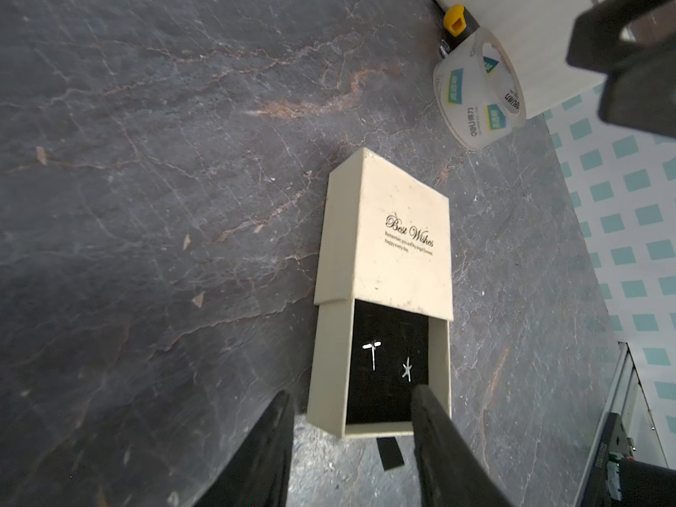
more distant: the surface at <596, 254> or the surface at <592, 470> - The surface at <596, 254>
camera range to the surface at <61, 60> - 115 mm
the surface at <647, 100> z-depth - 77 mm
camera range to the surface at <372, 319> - 154 mm
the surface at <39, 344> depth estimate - 98 mm
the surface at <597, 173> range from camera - 516 mm
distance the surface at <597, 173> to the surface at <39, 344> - 747 mm
